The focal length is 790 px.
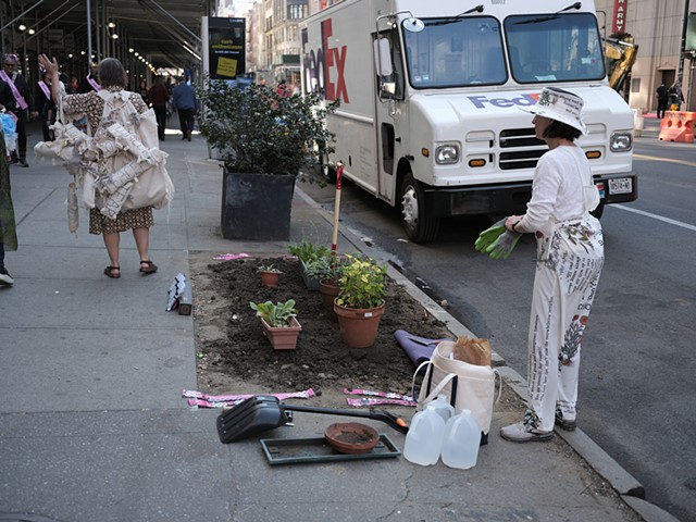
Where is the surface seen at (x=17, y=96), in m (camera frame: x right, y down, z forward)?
(-5.60, -2.79, 13.47)

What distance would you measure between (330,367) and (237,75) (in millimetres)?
15184

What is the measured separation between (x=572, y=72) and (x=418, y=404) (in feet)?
22.1

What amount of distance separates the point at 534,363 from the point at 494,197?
4.92m

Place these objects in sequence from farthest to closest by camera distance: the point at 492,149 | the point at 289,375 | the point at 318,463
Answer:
the point at 492,149 > the point at 289,375 > the point at 318,463

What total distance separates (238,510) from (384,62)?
733 centimetres

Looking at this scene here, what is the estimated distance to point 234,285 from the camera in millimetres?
7043

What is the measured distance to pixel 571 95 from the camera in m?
4.26

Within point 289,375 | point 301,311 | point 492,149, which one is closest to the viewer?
point 289,375

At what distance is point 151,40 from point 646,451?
4451 cm

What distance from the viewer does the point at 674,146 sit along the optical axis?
25.0 metres

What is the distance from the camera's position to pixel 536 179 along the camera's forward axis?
4258 millimetres

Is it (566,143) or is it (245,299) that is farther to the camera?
(245,299)

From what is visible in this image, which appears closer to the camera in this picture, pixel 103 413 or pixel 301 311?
pixel 103 413

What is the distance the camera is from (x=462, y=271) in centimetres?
878

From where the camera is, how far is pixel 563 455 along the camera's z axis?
4.25 meters

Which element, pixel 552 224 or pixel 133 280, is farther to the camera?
pixel 133 280

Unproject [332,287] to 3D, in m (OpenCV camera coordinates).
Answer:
(-0.12, 0.21, 6.29)

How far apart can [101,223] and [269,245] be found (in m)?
2.42

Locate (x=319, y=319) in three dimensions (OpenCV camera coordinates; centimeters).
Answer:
(-23, 46, 631)

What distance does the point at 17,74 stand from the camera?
1412cm

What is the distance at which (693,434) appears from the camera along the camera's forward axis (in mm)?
4832

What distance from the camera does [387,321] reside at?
641cm
